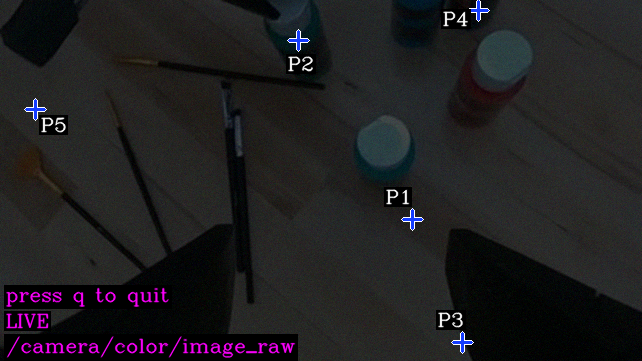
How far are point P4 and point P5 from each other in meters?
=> 0.345 meters
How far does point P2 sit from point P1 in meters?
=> 0.144 meters
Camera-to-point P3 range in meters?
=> 0.339 meters
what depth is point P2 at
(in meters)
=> 0.292 meters
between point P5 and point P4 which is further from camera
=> Point P5
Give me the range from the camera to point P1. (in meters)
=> 0.352 meters
